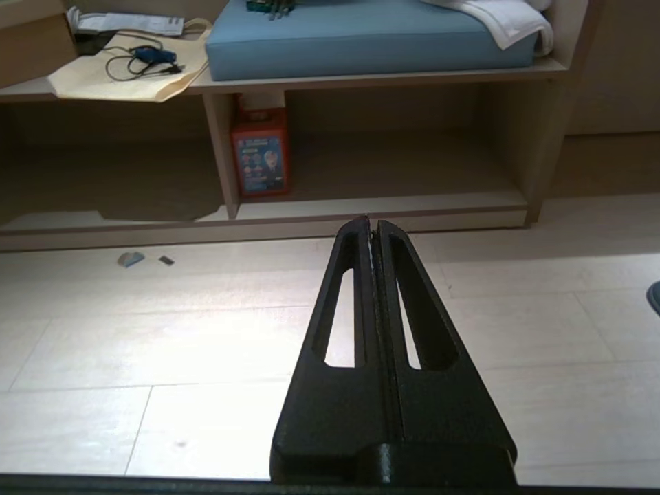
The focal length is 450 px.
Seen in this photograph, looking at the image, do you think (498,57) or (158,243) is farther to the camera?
(158,243)

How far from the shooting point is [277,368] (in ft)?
2.933

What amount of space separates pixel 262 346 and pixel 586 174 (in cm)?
115.3

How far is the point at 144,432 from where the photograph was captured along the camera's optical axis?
79.7 cm

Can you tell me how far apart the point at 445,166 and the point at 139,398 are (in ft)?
3.316

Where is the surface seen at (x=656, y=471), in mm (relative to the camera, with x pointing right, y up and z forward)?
(531, -364, 713)

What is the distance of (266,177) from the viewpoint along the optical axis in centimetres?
122.0

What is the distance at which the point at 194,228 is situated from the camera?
118.4cm

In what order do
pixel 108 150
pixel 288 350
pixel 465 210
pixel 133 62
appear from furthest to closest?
pixel 108 150, pixel 465 210, pixel 133 62, pixel 288 350

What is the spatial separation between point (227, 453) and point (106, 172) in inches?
38.79

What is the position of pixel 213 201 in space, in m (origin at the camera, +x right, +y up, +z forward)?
(-0.320, 0.129, 1.235)

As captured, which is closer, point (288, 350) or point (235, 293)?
point (288, 350)

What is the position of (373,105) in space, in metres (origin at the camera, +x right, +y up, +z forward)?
(0.145, 0.473, 1.489)

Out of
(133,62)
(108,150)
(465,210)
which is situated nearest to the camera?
(133,62)

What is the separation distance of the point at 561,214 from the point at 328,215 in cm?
66.3

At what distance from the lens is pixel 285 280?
1091mm

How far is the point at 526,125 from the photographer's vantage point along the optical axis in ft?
3.824

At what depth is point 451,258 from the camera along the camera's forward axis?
3.717 ft

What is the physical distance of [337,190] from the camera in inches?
49.71

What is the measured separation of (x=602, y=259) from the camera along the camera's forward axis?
1.108 m

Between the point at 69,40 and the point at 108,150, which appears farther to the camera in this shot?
the point at 108,150

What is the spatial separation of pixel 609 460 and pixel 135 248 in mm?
1151

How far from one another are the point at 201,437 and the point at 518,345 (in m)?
0.644
